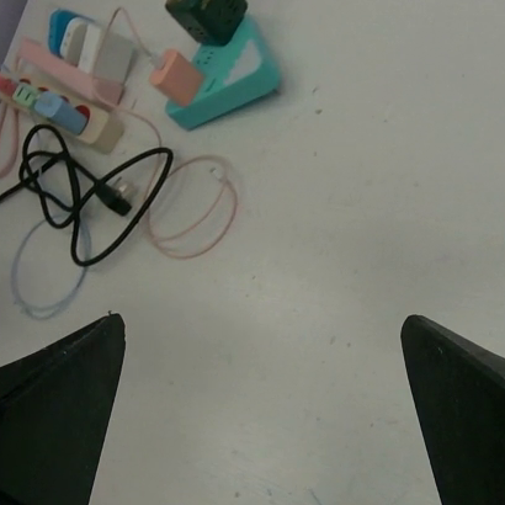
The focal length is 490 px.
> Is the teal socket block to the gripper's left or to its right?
left
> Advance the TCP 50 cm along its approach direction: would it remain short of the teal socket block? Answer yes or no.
no
